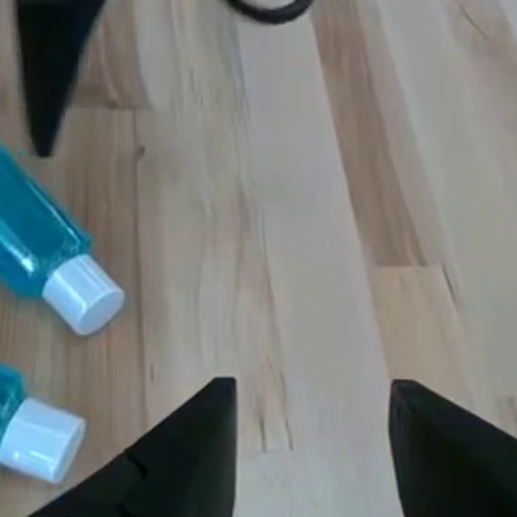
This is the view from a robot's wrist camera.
Is the white cap near 43,434 too wide to fit in the gripper, which opens to 40 millimeters?
nope

The camera is staying still. Which way should the white cap near 43,434 move so it's centred from side to side in the photo?
right

